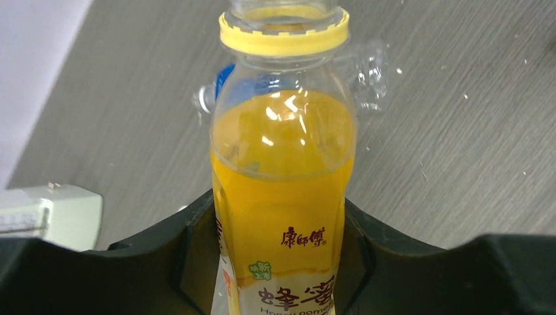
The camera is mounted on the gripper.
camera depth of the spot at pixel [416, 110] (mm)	265
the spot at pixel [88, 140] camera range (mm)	461
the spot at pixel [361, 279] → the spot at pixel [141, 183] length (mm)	391
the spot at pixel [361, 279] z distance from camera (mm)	78
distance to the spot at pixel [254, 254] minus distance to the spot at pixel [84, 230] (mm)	-328
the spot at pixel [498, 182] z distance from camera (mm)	235
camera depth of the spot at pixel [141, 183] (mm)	402
